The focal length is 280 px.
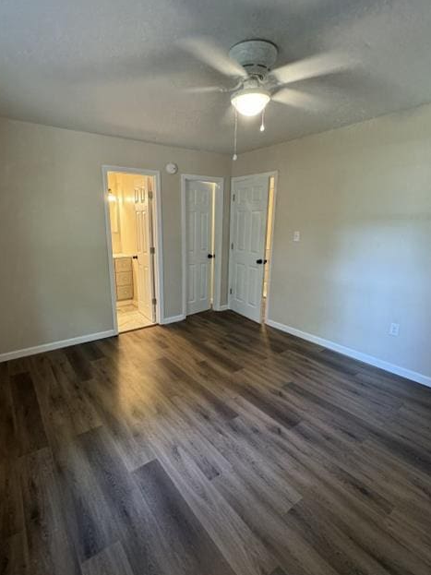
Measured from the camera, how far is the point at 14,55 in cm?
164

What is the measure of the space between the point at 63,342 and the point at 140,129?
263 cm

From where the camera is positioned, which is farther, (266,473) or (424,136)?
(424,136)

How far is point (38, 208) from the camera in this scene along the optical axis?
2.94 metres

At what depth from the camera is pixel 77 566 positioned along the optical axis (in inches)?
47.6

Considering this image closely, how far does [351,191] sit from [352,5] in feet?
6.58

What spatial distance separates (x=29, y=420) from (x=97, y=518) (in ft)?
3.61

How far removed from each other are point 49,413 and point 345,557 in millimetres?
2165

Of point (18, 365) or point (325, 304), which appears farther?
point (325, 304)

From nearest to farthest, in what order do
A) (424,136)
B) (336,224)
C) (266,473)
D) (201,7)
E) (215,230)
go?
1. (201,7)
2. (266,473)
3. (424,136)
4. (336,224)
5. (215,230)

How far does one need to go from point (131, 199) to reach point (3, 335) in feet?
9.04

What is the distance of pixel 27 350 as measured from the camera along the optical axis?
307 centimetres

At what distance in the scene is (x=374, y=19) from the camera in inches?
57.4

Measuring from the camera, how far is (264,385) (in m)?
2.72

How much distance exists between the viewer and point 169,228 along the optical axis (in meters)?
3.96

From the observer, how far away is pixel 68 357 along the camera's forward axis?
121 inches

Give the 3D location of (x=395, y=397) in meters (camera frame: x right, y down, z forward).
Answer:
(1.62, 1.00, 2.60)

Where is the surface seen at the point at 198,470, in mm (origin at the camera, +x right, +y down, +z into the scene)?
(-111, 1168, 1750)

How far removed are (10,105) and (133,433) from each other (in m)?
2.91

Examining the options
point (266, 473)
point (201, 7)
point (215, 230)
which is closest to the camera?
point (201, 7)

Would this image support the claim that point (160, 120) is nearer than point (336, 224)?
Yes

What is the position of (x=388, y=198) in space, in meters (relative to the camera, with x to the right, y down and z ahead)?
(1.69, -0.87, 2.89)

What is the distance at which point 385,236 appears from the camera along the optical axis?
294cm
